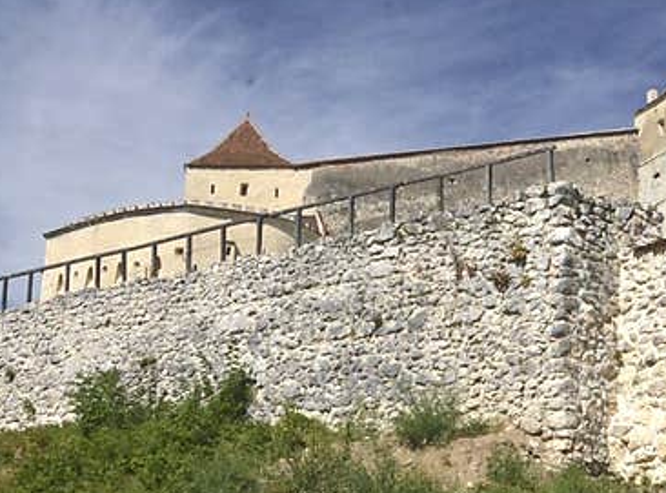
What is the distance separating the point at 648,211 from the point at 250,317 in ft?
24.3

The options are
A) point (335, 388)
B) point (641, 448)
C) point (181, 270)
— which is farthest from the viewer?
point (181, 270)

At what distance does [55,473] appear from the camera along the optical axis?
1783 centimetres

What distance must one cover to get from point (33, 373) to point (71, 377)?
1.63 m

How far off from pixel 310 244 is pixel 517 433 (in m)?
6.01

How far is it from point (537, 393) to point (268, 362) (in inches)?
222

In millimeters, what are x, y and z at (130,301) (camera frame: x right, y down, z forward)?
(-4097, 1130, 23184)

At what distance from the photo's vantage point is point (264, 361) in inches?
775

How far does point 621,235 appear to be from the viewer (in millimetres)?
16942

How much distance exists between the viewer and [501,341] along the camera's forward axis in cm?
1641

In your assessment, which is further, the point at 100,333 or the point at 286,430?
the point at 100,333

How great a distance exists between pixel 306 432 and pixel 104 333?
727 cm

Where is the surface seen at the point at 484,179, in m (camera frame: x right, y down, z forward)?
(4.47, -1.97, 32.67)

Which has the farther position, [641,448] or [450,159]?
[450,159]

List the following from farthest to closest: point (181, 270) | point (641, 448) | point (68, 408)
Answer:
point (181, 270), point (68, 408), point (641, 448)

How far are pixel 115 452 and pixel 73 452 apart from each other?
2.77 feet

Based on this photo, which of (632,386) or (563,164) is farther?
(563,164)

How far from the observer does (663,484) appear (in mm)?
14480

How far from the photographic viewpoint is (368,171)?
36.2m

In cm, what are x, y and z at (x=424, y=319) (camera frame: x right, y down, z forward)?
(146, 115, 1758)

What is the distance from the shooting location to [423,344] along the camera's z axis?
17.4 m

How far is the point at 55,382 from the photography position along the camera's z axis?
79.1 ft

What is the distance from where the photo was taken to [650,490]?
14228 millimetres
